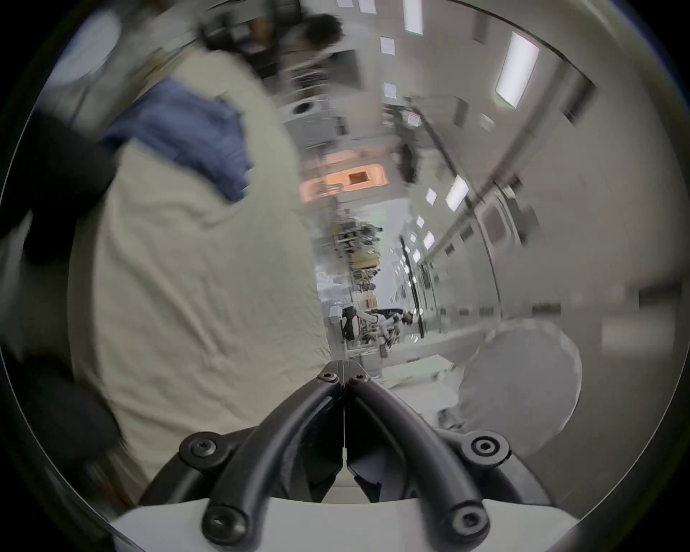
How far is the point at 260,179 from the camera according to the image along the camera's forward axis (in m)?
0.595

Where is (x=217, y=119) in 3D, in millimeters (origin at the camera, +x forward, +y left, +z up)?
(352, 328, 404)

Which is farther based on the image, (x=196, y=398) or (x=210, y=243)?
(x=210, y=243)

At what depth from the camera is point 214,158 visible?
0.354 meters

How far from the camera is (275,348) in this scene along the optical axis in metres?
0.587

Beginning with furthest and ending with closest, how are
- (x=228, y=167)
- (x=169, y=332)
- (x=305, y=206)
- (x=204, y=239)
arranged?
(x=305, y=206) → (x=228, y=167) → (x=204, y=239) → (x=169, y=332)

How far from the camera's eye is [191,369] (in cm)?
26.8

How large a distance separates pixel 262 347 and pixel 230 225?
33.7 centimetres

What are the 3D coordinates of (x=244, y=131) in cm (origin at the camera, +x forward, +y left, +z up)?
(48.3, 31.7, 45.5)

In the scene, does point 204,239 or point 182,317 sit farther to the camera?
point 204,239

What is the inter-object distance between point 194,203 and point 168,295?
0.189 m

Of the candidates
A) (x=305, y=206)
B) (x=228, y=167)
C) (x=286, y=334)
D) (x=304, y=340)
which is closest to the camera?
(x=228, y=167)

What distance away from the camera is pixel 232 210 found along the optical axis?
17.70 inches

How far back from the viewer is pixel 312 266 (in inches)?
43.08

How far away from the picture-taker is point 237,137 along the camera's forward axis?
1.453 feet

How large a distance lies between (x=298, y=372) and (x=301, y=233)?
0.642 m

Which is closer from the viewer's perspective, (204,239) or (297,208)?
(204,239)

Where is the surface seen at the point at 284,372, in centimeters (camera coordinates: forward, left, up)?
(61.5, 20.4, -32.3)

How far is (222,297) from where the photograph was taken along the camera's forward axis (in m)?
0.390

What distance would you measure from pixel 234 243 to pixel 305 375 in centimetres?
61.2

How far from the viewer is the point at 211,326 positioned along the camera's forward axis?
13.54 inches

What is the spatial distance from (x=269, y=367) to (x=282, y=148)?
0.925 meters

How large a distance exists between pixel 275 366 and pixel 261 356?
0.083 metres
